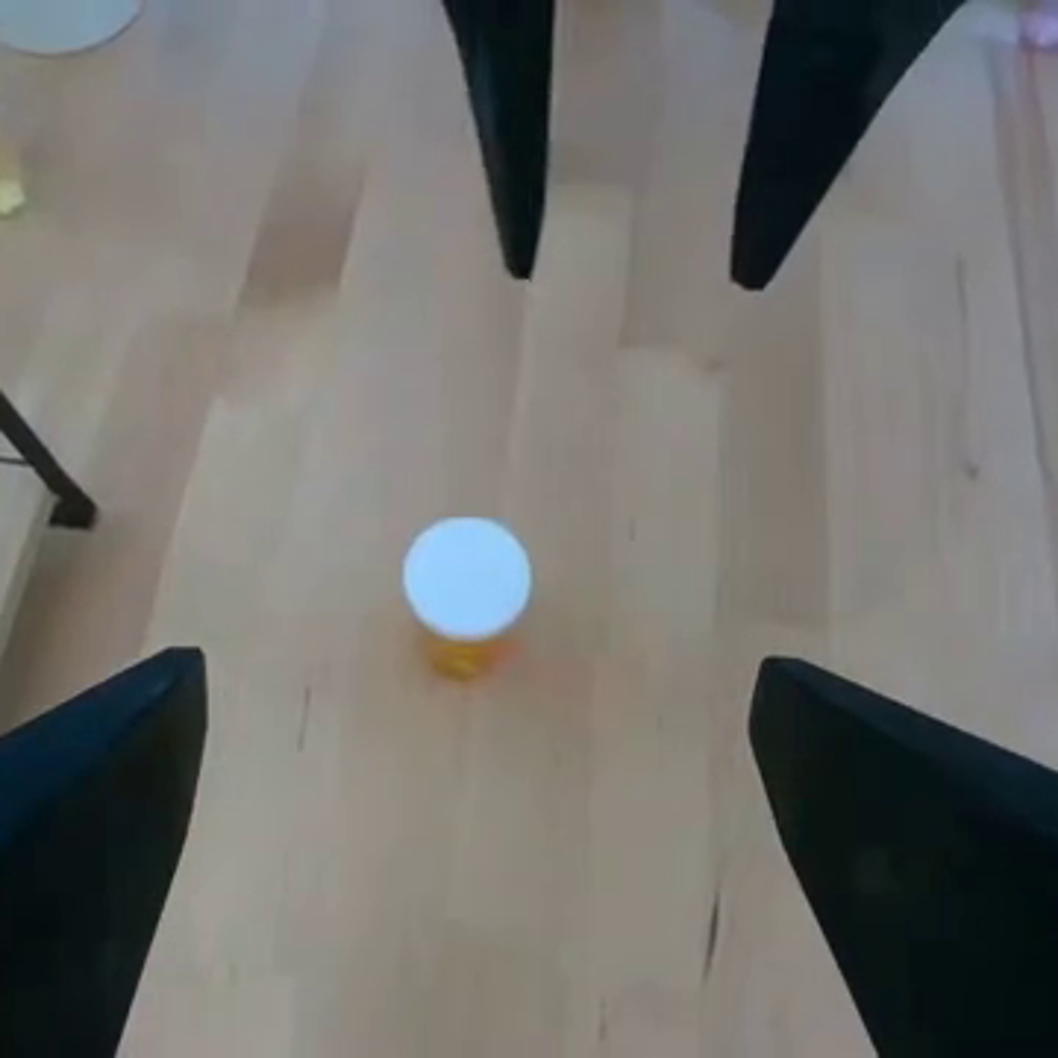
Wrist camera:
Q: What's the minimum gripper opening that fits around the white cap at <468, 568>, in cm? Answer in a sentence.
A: Measured across, the white cap at <468, 568> comes to 4.4 centimeters.
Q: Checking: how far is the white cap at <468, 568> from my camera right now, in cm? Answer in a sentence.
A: The camera sees the white cap at <468, 568> at a depth of 33.7 centimeters.
